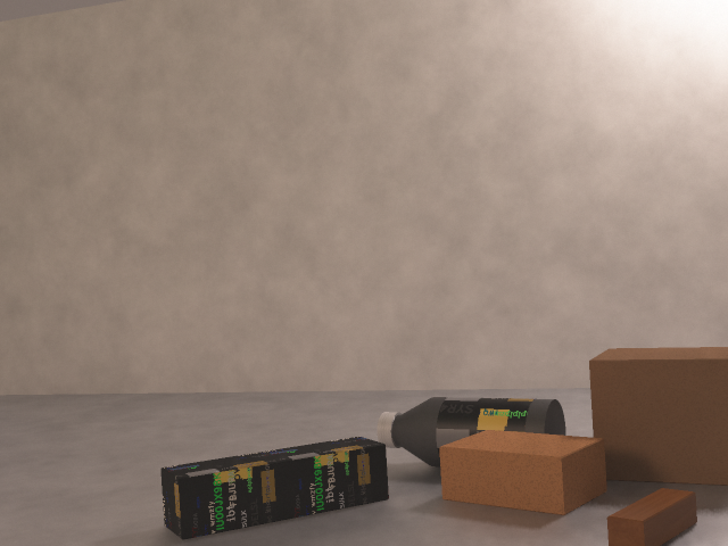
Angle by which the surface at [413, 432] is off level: 83°
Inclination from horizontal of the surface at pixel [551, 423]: 89°
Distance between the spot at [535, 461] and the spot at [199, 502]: 0.223 meters
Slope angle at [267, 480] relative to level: 90°
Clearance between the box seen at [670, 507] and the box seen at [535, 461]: 0.056 meters
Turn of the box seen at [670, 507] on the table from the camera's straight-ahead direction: 41°
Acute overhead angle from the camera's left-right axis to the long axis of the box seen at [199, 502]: 28°
